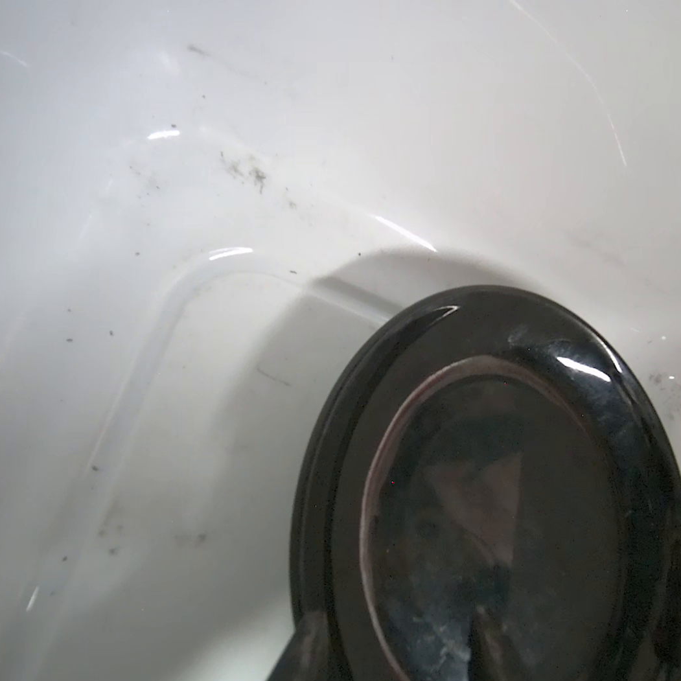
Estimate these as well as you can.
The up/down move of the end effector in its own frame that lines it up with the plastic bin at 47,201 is 8 cm up.
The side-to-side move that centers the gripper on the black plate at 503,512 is 4 cm right.
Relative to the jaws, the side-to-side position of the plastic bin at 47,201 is 8 cm left.
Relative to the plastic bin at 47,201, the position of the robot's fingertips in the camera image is lower.
